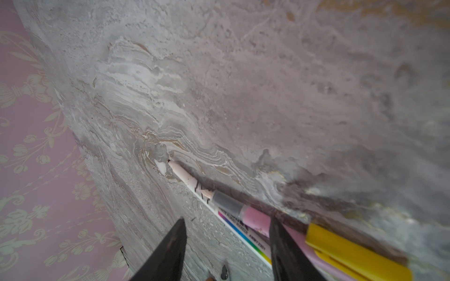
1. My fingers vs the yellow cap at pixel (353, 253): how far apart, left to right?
Right: 6.5 centimeters.
